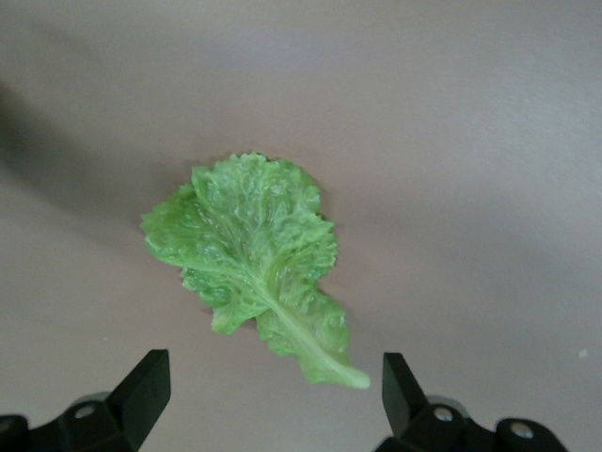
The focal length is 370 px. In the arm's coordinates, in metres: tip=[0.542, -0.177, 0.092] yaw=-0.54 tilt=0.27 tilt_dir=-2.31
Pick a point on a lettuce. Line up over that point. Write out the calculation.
Lettuce: at (245, 233)
Where the gripper would land: (291, 278)
Gap right in the image ≈ -0.027 m
Gap up in the image ≈ 0.031 m
Image right, in the arm's axes = (cos(yaw), sin(yaw)) = (cos(-0.54), sin(-0.54)) = (0.858, -0.514)
Image up, in the arm's axes = (-sin(yaw), cos(yaw)) = (0.514, 0.858)
Move = gap right × image right + gap up × image up = -0.027 × (0.858, -0.514) + 0.031 × (0.514, 0.858) = (-0.007, 0.040) m
Goal = tip + move = (0.542, -0.177) + (-0.007, 0.040) = (0.535, -0.137) m
Distance to move = √((-0.007)² + 0.040²) = 0.041 m
Lined up to begin with (within 0.02 m)? 0.041 ≥ 0.02, so no
